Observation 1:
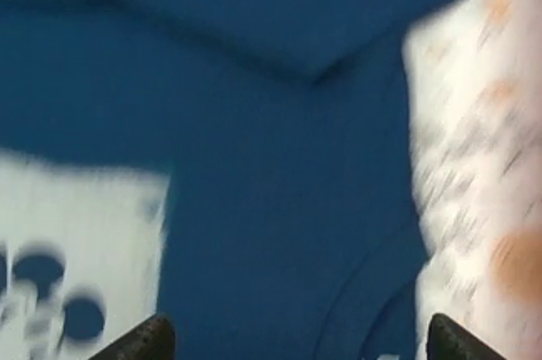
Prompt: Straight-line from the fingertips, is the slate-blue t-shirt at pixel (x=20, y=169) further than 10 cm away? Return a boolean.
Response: true

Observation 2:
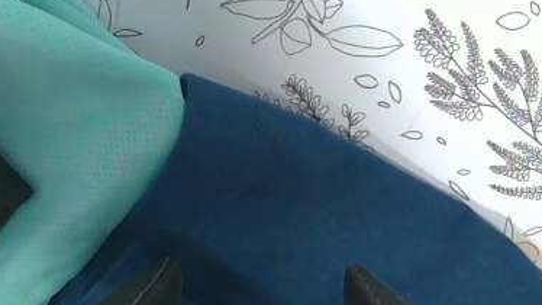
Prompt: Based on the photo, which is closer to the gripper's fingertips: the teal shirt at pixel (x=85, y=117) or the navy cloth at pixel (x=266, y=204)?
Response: navy cloth

